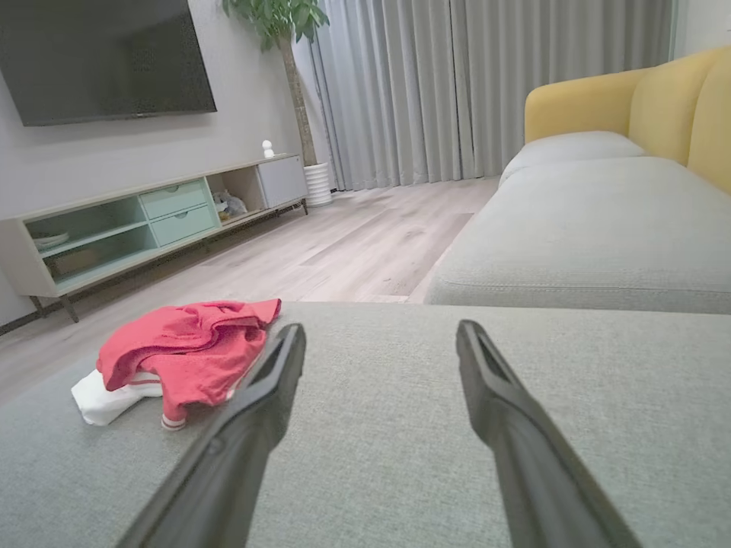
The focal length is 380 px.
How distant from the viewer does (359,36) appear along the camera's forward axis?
11.792ft

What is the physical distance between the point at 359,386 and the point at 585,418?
16.6 centimetres

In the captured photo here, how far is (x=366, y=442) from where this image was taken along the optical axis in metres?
0.248

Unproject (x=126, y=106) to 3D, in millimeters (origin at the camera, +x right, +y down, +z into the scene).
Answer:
(-1347, -943, 2185)

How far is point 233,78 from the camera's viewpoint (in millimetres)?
2994

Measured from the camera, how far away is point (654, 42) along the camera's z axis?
2.709m

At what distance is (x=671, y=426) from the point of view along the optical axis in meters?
0.213

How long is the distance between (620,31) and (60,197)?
3.821 m

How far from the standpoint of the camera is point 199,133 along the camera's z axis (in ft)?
8.948

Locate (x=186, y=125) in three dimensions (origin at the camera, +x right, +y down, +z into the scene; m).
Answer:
(-1.211, -1.003, 2.631)

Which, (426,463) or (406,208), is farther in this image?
(406,208)

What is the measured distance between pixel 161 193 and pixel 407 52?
253.7 cm

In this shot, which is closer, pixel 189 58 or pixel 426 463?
pixel 426 463

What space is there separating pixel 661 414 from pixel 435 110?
370.2cm

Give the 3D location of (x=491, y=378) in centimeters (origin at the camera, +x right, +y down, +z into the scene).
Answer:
(2.9, 2.4, 8.3)

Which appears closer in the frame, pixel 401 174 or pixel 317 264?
pixel 317 264

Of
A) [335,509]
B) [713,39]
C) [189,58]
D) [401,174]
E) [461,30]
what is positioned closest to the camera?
[335,509]

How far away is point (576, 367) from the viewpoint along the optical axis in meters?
0.280

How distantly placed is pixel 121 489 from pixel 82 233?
7.340 ft

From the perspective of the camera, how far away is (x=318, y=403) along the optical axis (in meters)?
0.295

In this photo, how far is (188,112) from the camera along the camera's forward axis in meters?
2.539

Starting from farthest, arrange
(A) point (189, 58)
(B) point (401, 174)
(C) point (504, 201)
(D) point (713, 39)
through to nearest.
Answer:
(B) point (401, 174)
(A) point (189, 58)
(D) point (713, 39)
(C) point (504, 201)

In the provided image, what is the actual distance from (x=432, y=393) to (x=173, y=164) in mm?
2740
